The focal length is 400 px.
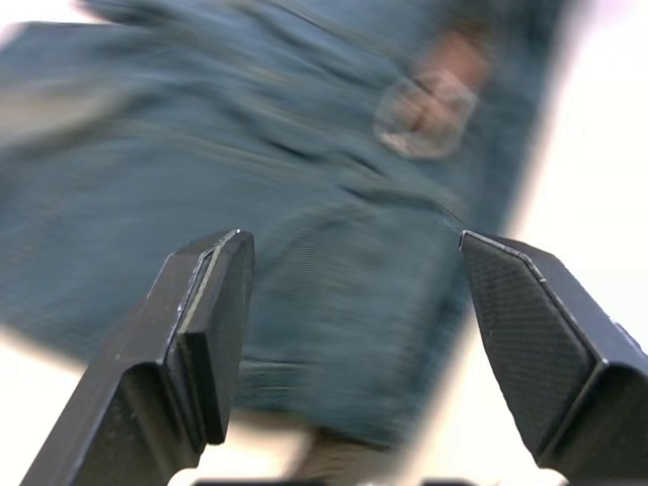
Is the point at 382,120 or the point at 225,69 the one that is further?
the point at 225,69

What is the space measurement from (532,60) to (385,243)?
171 mm

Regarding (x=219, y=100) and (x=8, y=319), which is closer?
(x=8, y=319)

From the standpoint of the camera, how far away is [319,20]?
340 millimetres

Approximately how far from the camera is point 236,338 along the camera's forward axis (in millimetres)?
80

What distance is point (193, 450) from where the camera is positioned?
0.069 m

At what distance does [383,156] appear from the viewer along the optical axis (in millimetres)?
236

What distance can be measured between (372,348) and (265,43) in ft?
0.884

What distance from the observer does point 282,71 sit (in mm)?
302

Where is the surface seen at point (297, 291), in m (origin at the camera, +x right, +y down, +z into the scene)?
(-0.012, 0.024, 0.190)

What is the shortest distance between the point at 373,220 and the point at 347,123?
8.4 centimetres

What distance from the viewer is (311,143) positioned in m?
0.257

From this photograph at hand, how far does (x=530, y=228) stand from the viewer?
210 mm

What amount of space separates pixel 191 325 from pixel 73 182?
0.848 ft

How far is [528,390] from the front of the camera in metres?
0.073

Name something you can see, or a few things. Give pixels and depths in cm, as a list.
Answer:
- buckle (429, 107): 25.7 cm

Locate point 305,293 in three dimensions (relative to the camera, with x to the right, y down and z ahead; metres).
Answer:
(-0.009, 0.025, 0.190)

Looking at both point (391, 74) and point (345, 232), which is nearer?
point (345, 232)
